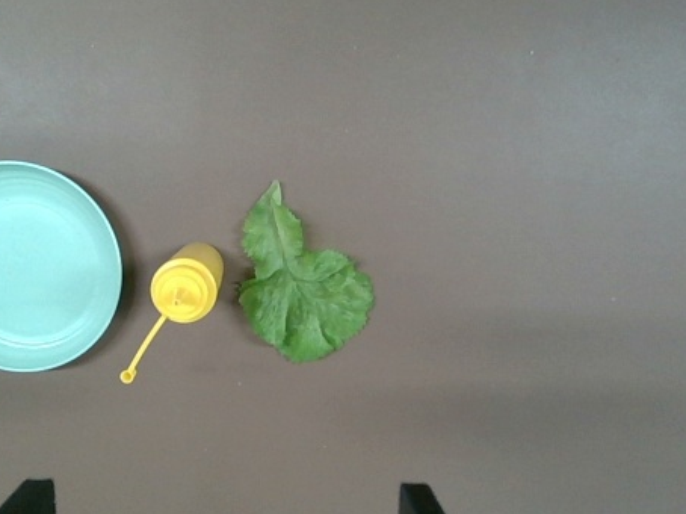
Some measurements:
Input: Nudging the yellow bottle @ (185, 284) so it sits nearer the image's vertical centre line means moving it which way, left or right? Answer in JSON.
Output: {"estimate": "right"}
Input: If a tape measure were stretched from the yellow bottle @ (185, 284) to the leaf, which way would it unroll in the image, left or right? Answer in JSON.
Output: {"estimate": "right"}
Input: Which direction, right or left, do you sweep the leaf to get it closer to the gripper, as the camera sees it? Answer in JSON.
Output: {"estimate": "left"}
